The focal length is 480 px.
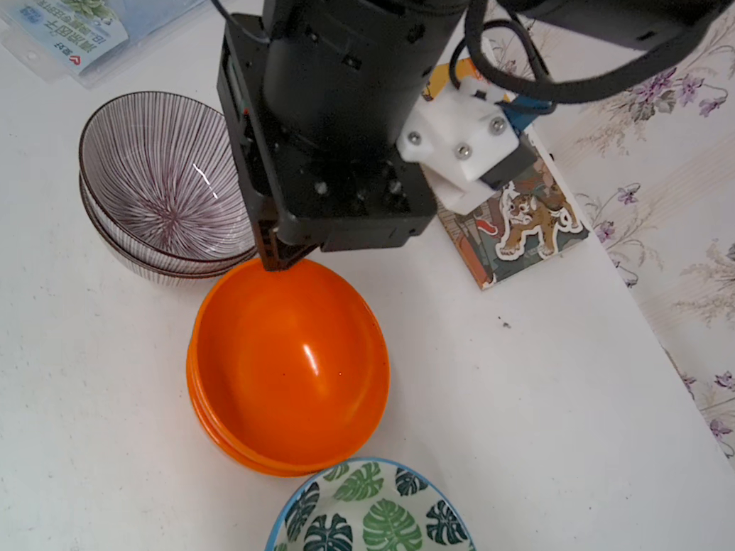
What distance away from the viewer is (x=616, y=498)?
0.422 m

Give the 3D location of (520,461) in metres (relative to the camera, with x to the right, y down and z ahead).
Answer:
(0.122, 0.142, 0.390)

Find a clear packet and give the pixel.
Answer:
(109, 11)

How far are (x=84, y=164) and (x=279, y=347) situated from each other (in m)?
0.145

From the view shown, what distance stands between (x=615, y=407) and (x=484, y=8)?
1.367 ft

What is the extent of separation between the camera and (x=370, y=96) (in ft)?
0.523

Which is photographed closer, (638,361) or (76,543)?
(76,543)

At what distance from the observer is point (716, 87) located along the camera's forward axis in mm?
526

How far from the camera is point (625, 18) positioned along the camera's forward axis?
0.162 m

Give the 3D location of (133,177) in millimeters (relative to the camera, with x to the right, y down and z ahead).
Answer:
(-149, -57, 296)

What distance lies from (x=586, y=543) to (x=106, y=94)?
1.636 ft

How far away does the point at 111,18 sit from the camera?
38.8 centimetres

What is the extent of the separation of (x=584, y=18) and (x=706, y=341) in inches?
20.15

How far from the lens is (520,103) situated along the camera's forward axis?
22.5 cm

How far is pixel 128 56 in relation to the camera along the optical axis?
385 mm

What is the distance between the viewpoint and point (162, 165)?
310mm

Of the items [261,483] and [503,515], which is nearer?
[261,483]
